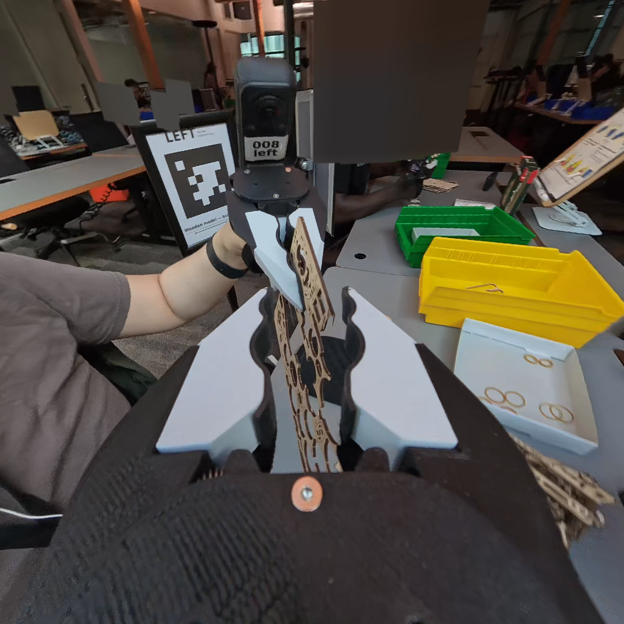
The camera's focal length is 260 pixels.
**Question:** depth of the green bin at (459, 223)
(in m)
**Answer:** 0.828 m

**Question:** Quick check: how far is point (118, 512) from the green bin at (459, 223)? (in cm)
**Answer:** 98.0 cm

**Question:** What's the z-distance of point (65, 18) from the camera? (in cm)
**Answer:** 432.5 cm

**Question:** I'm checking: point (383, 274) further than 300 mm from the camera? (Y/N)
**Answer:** Y

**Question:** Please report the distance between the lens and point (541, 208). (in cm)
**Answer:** 101.8 cm

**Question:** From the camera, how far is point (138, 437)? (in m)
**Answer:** 0.064 m

